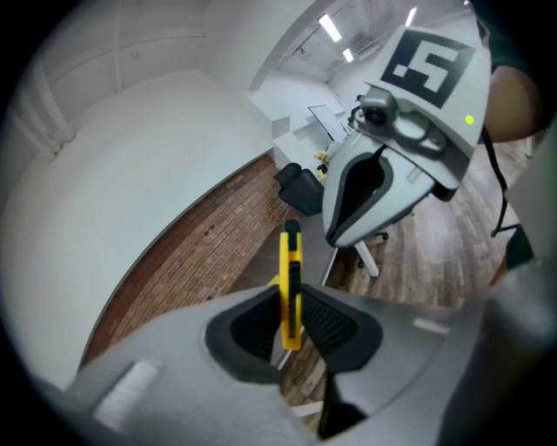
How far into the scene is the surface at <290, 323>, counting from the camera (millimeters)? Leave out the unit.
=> 100
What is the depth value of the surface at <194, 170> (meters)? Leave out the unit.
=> 0.866
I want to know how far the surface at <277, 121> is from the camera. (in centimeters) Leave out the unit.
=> 124.2
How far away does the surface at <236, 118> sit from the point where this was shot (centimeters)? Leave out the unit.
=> 112.9
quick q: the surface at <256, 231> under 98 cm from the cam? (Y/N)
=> N
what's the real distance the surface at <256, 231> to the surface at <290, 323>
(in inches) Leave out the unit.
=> 46.4
